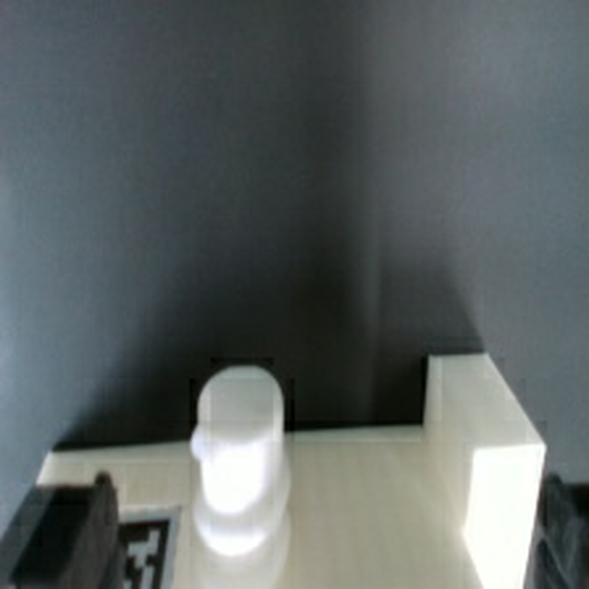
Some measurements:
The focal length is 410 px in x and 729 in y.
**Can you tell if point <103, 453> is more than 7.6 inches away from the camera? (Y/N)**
N

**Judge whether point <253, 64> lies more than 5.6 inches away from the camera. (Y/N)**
N

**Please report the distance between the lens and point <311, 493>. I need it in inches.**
It's roughly 4.8 inches from the lens.

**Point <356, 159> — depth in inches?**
The depth is 4.7 inches.

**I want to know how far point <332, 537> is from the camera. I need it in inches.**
Roughly 4.4 inches from the viewpoint.

